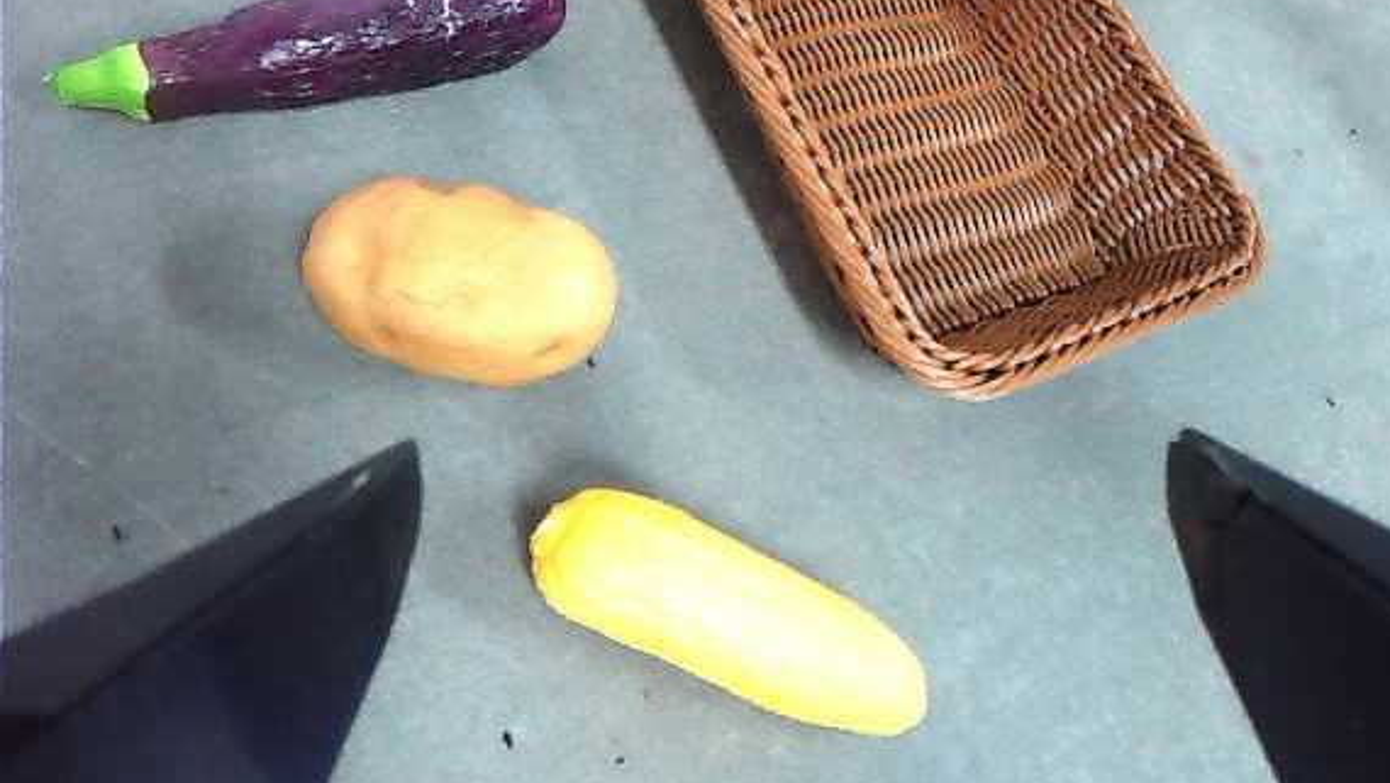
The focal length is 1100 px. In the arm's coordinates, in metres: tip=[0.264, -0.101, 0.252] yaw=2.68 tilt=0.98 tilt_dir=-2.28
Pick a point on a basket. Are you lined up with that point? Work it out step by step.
Basket: pixel (940, 64)
Spot straight below the gripper: (517, 772)
Gap right in the picture ≈ 0.153 m
Gap up in the picture ≈ 0.306 m
Picture right, in the arm's axes = (cos(yaw), sin(yaw)) = (cos(2.68), sin(2.68)) = (-0.895, 0.445)
Picture up, in the arm's axes = (-sin(yaw), cos(yaw)) = (-0.445, -0.895)
Move = gap right × picture right + gap up × picture up = 0.153 × (-0.895, 0.445) + 0.306 × (-0.445, -0.895) = (-0.273, -0.206) m
Target = tip + move = (0.264, -0.101) + (-0.273, -0.206) = (-0.009, -0.307) m
Length of the move = √((-0.273)² + (-0.206)²) = 0.342 m
Lined up (within 0.02 m)? 0.342 ≥ 0.02, so no
